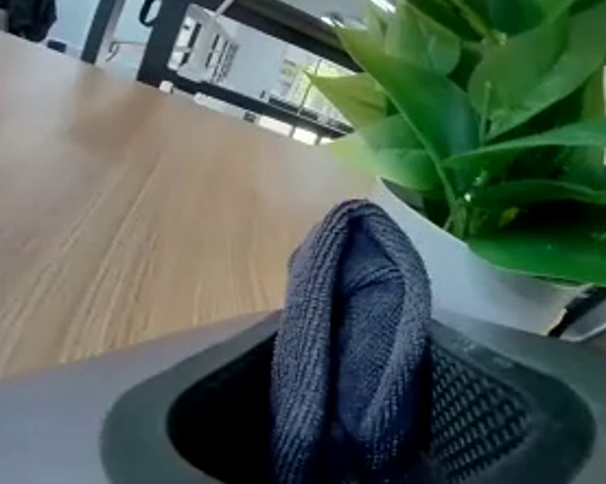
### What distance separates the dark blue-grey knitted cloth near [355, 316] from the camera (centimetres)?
10.0 cm.

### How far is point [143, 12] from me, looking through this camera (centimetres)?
66.4 cm.

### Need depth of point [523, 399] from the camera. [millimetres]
62 mm.

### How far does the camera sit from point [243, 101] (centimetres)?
70.7 cm.

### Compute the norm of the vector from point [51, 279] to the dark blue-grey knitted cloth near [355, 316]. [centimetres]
13.9 cm.

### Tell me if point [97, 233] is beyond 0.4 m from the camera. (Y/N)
N.

